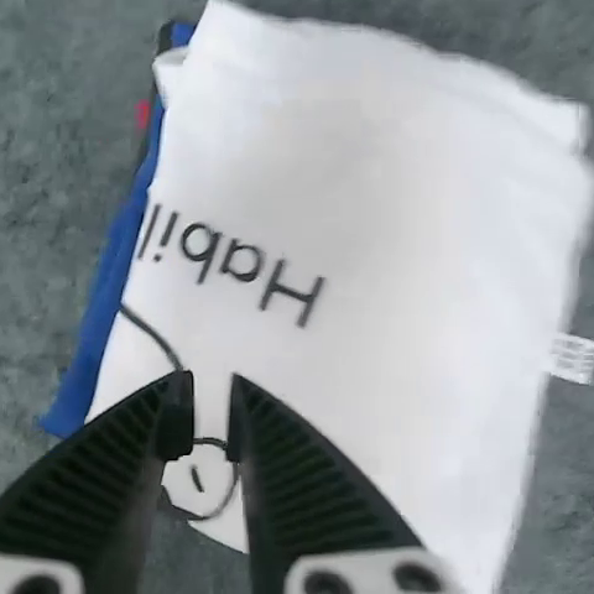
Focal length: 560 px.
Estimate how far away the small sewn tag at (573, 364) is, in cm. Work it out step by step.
Physical size ≈ 2.2 cm
Edges: (570, 381), (580, 338)
Apparent size = √((580 − 570)² + (381 − 338)²) = 44 px
Distance = focal length × physical size / apparent size = 560 × 2.2 / 44 = 28.0 cm
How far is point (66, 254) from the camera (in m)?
0.263
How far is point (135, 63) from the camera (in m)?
0.269
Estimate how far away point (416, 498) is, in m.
0.197
